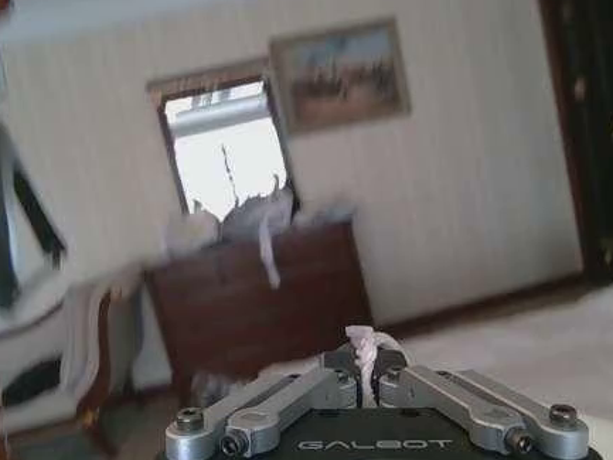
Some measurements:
quick q: the surface at [586, 217] under 500 cm from the cam?
yes
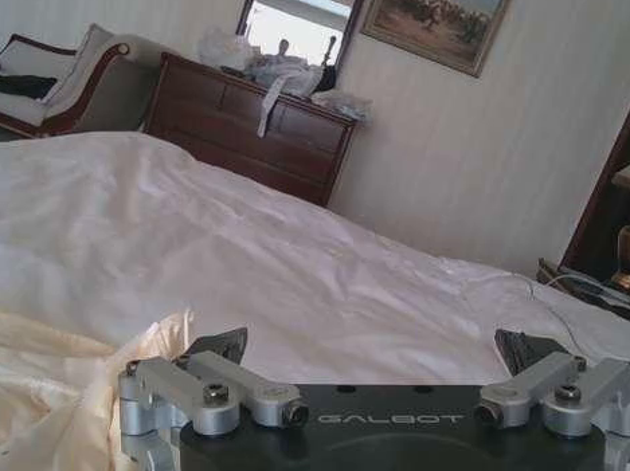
quick q: the clothes located at [19, 415] under 55 cm from the cam?
yes
